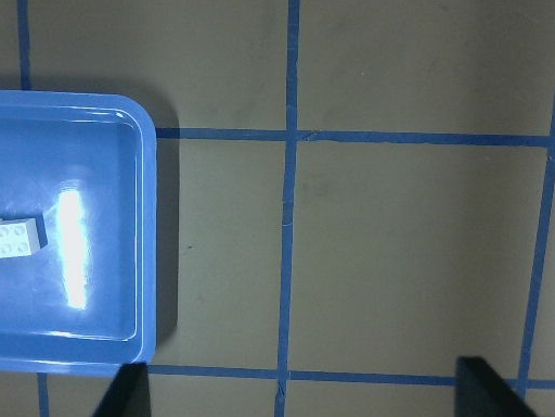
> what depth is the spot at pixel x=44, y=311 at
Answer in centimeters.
50.1 cm
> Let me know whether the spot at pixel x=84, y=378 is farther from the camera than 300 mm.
yes
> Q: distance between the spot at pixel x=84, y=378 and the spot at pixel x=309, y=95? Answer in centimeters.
36.3 cm
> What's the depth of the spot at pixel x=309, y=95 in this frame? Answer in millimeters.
454 mm
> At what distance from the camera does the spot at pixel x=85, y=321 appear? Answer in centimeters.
50.3 cm
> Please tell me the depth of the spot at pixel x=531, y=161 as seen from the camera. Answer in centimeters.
46.5 cm
